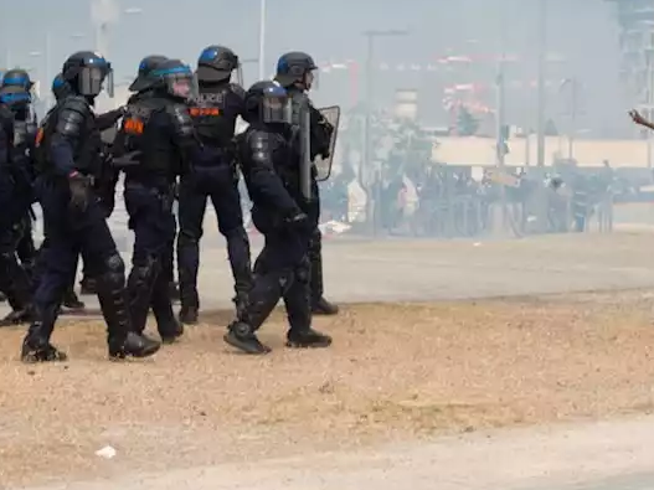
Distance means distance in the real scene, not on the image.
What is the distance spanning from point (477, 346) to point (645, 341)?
125 centimetres

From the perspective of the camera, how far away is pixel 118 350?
488 inches

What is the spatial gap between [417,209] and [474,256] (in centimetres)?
1733

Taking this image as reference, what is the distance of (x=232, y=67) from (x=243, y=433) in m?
4.31

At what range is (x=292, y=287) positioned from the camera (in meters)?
13.1

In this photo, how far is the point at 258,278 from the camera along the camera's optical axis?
505 inches

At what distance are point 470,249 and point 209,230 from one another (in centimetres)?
1092

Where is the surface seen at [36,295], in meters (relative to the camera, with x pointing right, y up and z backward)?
(-1.66, -0.29, -12.16)

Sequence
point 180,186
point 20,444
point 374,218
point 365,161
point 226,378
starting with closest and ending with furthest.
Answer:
point 20,444
point 226,378
point 180,186
point 374,218
point 365,161

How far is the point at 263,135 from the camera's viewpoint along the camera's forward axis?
12.8m

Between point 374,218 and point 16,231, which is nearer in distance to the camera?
point 16,231

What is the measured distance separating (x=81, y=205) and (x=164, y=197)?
3.35 ft

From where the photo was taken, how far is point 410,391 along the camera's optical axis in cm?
1140

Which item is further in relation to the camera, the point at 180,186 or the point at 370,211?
the point at 370,211

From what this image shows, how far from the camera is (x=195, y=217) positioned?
14.2 meters

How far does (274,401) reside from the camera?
1093 centimetres

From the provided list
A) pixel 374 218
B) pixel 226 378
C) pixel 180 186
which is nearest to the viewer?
pixel 226 378

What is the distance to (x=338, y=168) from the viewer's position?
221 ft

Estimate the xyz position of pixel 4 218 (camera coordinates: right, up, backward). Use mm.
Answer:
(-2155, 174, -14194)

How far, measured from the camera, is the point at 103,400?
35.6ft

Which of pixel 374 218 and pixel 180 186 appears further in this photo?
pixel 374 218

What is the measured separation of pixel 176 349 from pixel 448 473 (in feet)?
15.0

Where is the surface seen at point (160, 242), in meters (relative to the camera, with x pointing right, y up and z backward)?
(-1.00, 0.02, -12.83)
